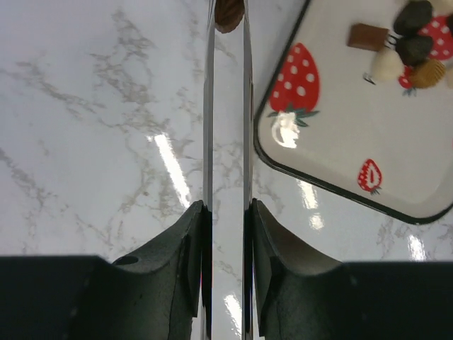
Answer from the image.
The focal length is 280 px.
* **end effector lateral offset to the chocolate seen at column 365, row 37:** Right by 13.7 cm.
* **lateral correction for the strawberry-print tray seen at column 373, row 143:** Right.
* **the strawberry-print tray distance along gripper axis:** 14.5 cm.
* **the chocolate seen at column 365, row 37 distance from viewpoint:** 27.4 cm.
